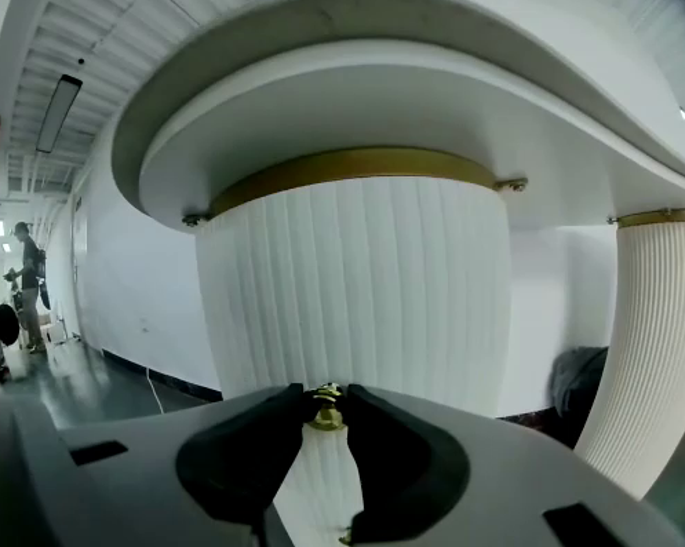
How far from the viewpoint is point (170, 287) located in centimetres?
110.4

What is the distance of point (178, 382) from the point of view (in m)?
1.214

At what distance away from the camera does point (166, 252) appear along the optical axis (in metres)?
1.087

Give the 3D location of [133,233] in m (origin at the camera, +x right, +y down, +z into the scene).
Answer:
(-1.678, -0.341, 1.195)

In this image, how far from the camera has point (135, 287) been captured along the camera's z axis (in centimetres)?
124.2

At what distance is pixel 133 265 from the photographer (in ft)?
4.035

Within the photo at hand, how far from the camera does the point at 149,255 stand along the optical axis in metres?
1.148

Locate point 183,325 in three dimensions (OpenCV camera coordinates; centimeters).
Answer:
(-102.0, 33.9, 110.3)

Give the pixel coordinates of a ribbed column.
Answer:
(660, 343)

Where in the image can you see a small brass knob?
(325,412)

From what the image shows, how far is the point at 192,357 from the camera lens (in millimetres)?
1116

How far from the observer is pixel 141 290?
122.0 cm
